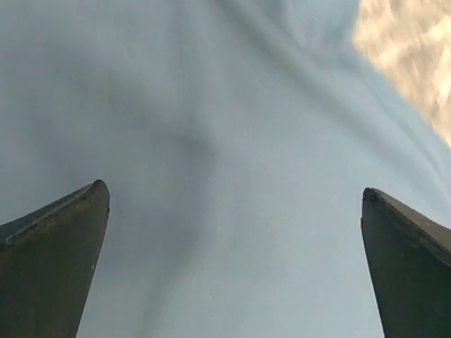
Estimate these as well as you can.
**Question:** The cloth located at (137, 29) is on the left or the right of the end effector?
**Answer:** left

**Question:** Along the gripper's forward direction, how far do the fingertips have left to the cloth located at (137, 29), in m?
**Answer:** 0.114

